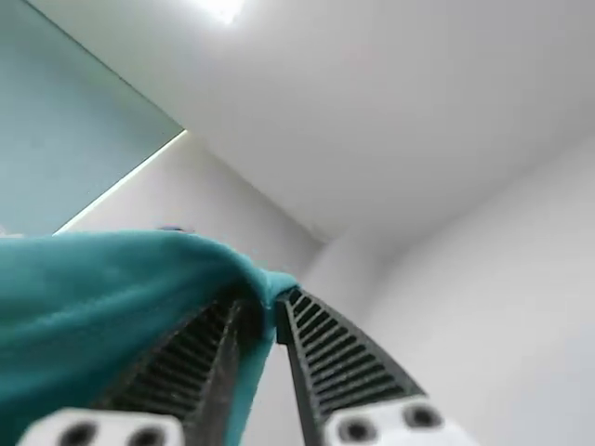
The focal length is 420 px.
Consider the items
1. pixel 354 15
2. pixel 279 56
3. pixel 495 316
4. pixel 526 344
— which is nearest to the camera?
pixel 526 344

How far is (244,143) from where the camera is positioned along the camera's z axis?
3.991 ft

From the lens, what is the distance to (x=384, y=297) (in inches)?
45.44

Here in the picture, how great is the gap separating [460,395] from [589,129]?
529 mm

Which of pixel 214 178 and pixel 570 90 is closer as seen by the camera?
pixel 570 90

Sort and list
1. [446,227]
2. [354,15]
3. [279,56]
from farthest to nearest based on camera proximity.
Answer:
[446,227]
[279,56]
[354,15]

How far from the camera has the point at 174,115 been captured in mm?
1268

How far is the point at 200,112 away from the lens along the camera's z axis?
1.207 metres

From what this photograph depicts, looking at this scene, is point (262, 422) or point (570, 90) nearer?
point (570, 90)

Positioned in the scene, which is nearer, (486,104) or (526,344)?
(526,344)

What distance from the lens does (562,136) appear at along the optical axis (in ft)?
2.614

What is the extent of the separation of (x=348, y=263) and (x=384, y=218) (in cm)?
18.2

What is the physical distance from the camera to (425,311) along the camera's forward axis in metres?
0.908

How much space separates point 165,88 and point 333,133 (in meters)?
0.514

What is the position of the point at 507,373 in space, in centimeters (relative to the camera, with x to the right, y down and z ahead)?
(30.5, 21.9, 60.2)

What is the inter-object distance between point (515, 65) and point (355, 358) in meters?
0.812

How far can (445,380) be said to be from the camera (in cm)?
70.7

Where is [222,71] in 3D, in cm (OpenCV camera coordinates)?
(-17.3, -36.8, 105.5)

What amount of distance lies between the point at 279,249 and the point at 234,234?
0.486 feet

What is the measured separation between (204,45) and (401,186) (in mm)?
591

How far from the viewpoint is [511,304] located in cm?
68.9

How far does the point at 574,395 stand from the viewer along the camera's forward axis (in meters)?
0.487

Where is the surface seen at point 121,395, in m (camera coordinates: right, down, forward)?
(-0.032, 0.034, 0.081)
